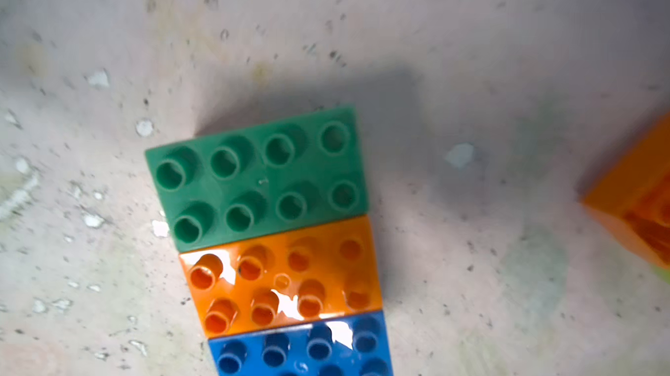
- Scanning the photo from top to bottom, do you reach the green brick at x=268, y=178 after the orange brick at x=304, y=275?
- No.
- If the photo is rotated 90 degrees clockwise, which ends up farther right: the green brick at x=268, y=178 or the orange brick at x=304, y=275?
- The green brick.
